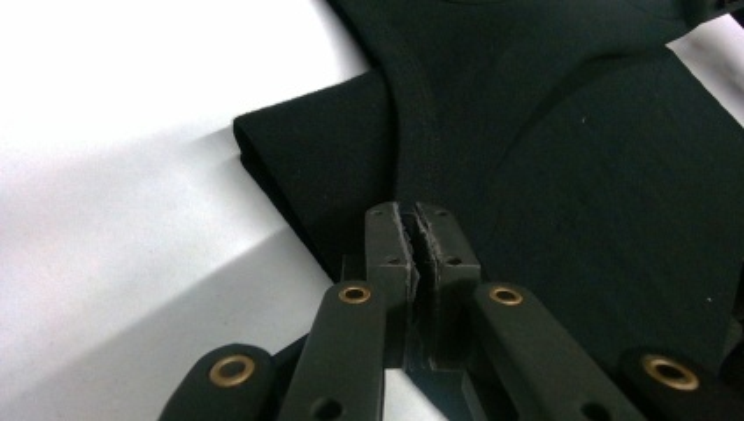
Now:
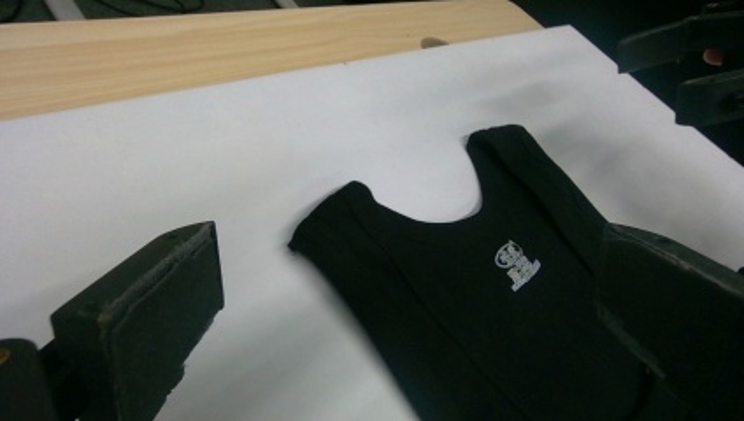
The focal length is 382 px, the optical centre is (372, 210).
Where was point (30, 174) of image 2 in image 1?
out of view
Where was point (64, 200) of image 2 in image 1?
out of view
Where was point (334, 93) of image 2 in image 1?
out of view
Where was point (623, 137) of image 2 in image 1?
out of view
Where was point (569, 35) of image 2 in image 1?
out of view
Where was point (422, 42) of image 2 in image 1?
out of view
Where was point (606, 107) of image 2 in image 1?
out of view
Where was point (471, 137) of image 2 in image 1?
out of view
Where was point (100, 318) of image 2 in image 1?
on the gripper
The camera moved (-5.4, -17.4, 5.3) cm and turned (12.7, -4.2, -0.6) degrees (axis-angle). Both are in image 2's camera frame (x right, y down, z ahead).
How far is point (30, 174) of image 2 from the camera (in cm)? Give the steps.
In image 1: out of view, so can't triangulate
Estimated depth ≈ 15.5 cm
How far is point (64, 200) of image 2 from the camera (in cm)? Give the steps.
In image 1: out of view, so can't triangulate
Estimated depth ≈ 15.3 cm
